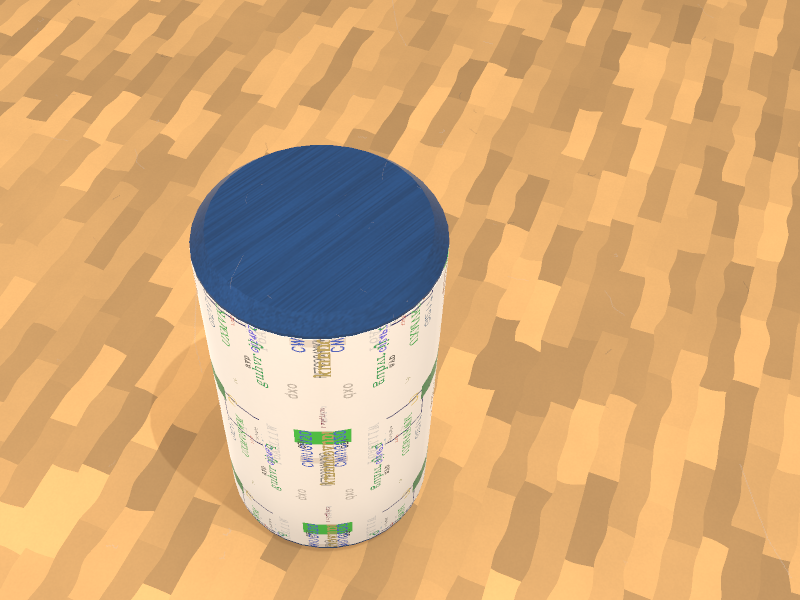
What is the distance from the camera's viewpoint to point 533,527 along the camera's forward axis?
0.328 metres

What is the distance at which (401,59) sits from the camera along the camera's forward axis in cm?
48.6

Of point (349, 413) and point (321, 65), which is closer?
point (349, 413)

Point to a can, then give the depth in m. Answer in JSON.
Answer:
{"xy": [323, 335], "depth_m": 0.229}

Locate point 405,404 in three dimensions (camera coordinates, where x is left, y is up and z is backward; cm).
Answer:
(-0.2, -2.9, -26.8)

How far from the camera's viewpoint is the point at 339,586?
31.3 centimetres

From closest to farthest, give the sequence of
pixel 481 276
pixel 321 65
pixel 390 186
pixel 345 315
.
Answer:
pixel 345 315
pixel 390 186
pixel 481 276
pixel 321 65

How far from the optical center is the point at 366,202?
25.1cm

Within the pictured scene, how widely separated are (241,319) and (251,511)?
0.112m

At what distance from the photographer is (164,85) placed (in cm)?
46.7

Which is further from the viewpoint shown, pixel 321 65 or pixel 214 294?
pixel 321 65

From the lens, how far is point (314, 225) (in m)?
0.245

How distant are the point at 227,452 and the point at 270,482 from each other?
56mm

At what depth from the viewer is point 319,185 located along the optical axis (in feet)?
0.835

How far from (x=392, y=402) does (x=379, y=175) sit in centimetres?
6.0

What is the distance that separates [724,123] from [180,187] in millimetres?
254

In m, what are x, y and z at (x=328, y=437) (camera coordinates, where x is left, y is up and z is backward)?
(0.019, -0.037, -0.264)

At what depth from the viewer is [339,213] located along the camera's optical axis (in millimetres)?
248
